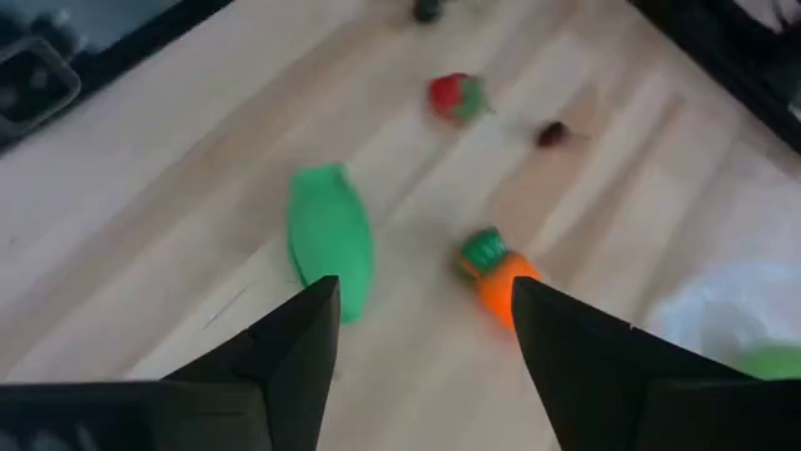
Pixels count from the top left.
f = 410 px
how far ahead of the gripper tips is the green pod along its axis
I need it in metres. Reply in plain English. To be level with the green pod, the gripper must still advance 0.110 m.
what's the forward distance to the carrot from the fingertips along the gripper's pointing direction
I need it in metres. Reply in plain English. The approach-axis offset between the TCP and the carrot is 0.120 m.
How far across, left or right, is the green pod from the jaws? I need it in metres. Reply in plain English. Seen from the wrist camera, the green pod is offset from the fingertips by 0.048 m to the left.
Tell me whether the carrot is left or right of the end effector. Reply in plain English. To bring the tool in line with the carrot, nudge it right.
